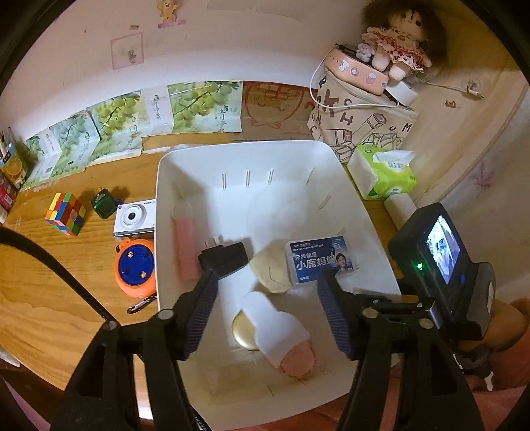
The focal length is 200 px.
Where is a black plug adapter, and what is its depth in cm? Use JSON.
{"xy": [224, 259], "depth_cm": 24.5}
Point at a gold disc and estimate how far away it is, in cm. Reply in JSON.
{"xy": [243, 333], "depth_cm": 20.6}
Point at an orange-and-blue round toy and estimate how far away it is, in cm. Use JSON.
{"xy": [136, 269], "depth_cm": 21.0}
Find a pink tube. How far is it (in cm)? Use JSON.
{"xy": [184, 245], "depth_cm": 24.3}
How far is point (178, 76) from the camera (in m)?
0.302
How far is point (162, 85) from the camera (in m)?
0.307
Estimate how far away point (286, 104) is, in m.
0.415
